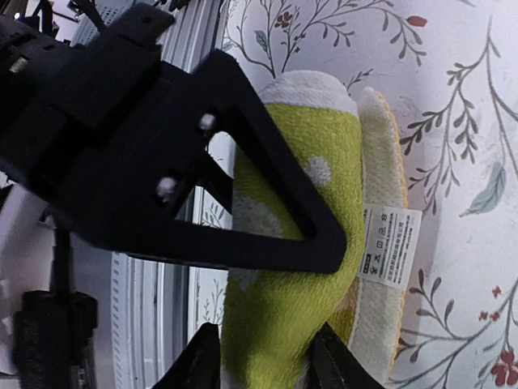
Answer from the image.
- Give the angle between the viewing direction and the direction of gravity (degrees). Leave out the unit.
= 42
